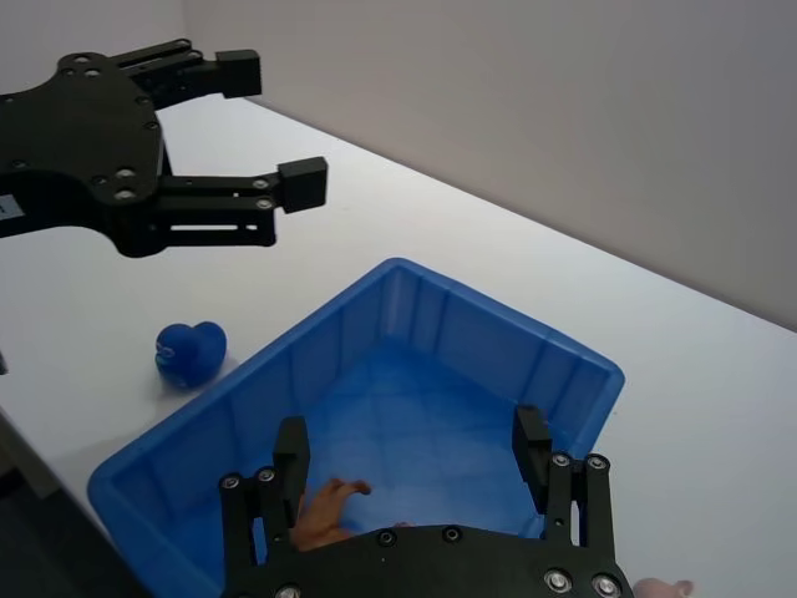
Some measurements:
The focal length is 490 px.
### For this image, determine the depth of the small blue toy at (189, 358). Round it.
13 in

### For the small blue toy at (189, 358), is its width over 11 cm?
No

